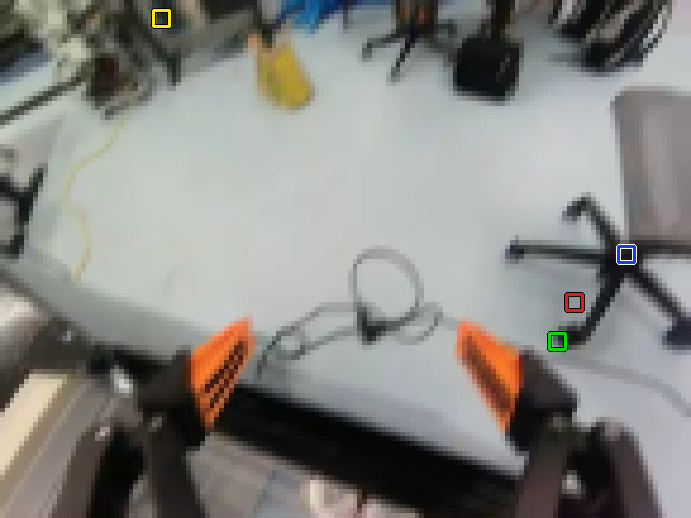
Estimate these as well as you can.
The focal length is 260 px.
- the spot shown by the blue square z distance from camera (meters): 0.84
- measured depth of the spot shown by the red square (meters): 0.98
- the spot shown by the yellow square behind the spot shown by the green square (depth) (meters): 1.24
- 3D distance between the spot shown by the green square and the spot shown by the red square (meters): 0.18
